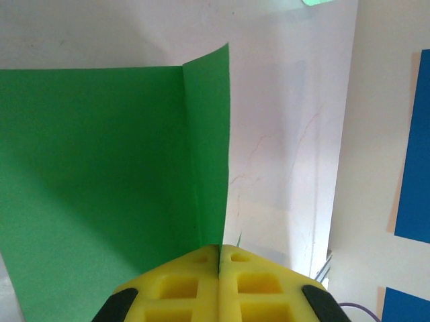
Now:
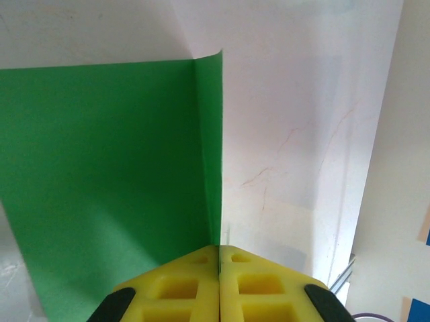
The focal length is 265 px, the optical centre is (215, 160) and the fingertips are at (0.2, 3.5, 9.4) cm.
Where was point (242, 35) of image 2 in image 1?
[210, 45]
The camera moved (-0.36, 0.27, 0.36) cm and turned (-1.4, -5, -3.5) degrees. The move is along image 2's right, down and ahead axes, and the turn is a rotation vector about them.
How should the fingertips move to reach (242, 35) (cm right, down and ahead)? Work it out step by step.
Same point in image 1: (210, 45)
Lens distortion: small
Without the rotation = (210, 45) rotated by (1.4, 5, 3.5) degrees = (241, 37)
Parallax in y = 37 − 35 = 2 px, too small to triangulate
Estimated depth ≈ 16.6 cm
Right of the camera = (x − centre x) × depth / focal length = (242 − 215) × 16.6 / 265 = 1.7 cm
Down from the camera = (y − centre y) × depth / focal length = (35 − 160) × 16.6 / 265 = -7.8 cm
From the fingertips = (right, down, depth) − fingertips = (1.7, -7.8, 16.6) − (0.2, 3.5, 9.4) = (1.5, -11.3, 7.2) cm
Between the fingers? no
